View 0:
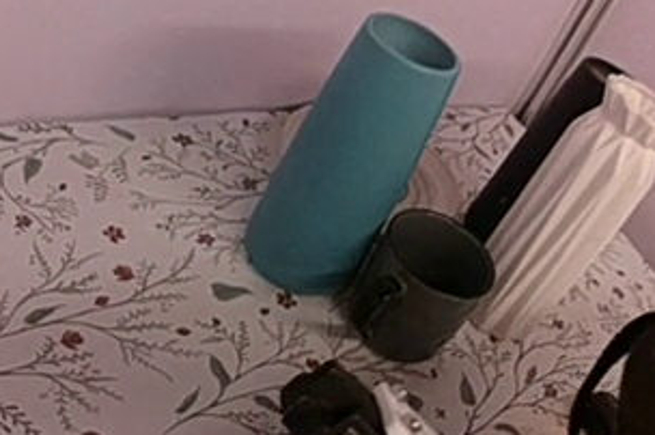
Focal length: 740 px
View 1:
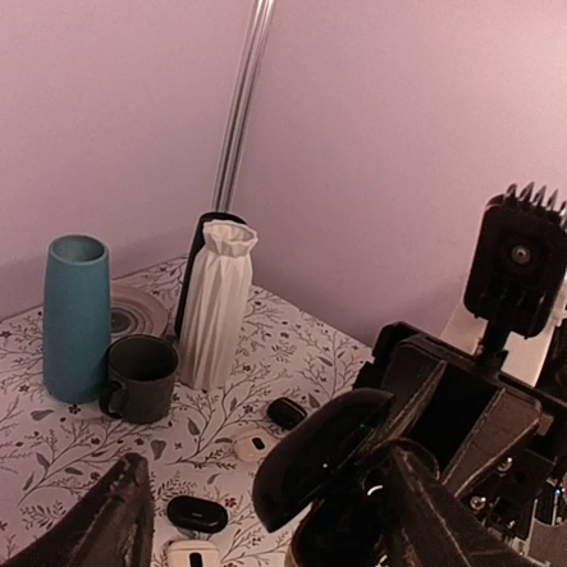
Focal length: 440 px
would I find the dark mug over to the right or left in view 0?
right
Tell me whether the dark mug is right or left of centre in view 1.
left
